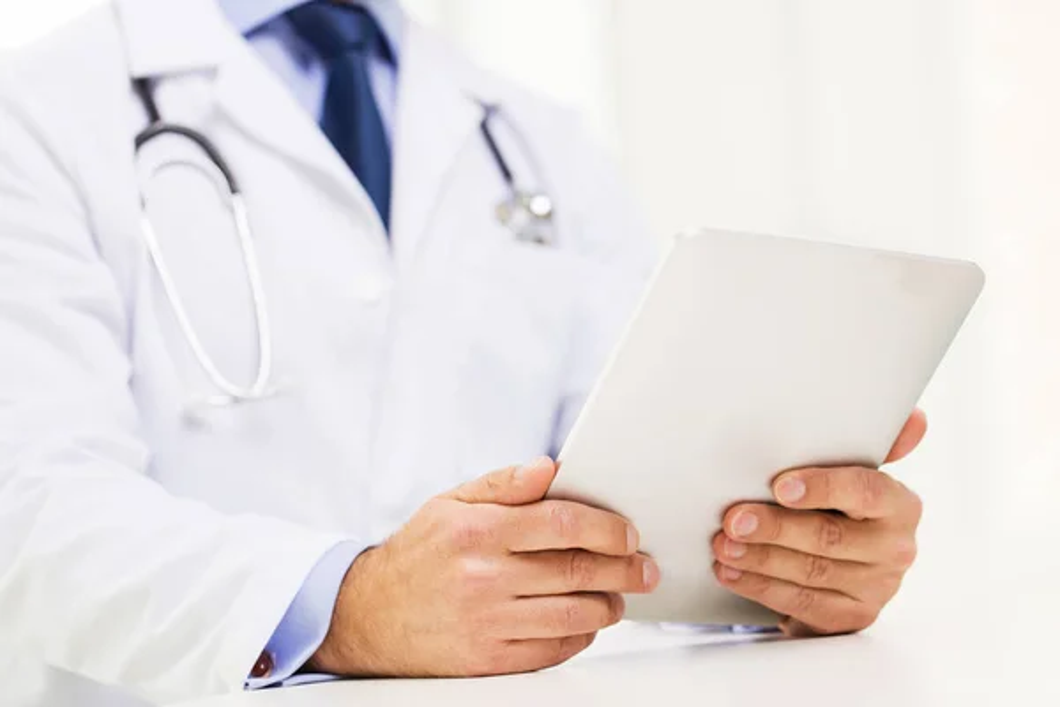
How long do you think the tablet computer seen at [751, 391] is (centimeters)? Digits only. 21.5
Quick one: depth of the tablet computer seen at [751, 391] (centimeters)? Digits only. 111.6
